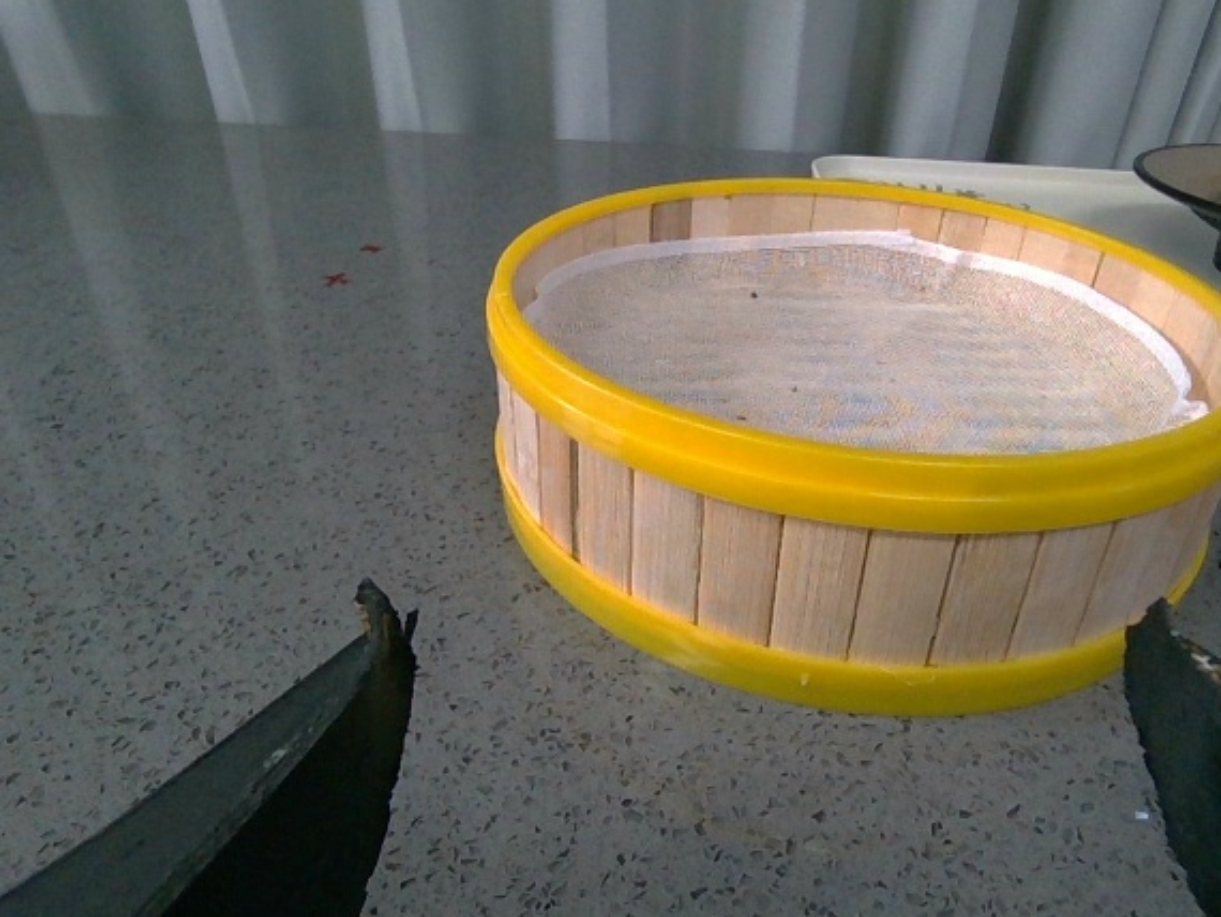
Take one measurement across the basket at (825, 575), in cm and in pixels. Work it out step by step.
True span ≈ 17.5 cm
Edge pixels: (500, 399), (1220, 495)
Span in the image = √((1220 - 500)² + (495 - 399)²) = 726 px
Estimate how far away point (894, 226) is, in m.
0.35
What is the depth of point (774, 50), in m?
0.68
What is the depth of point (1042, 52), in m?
0.69
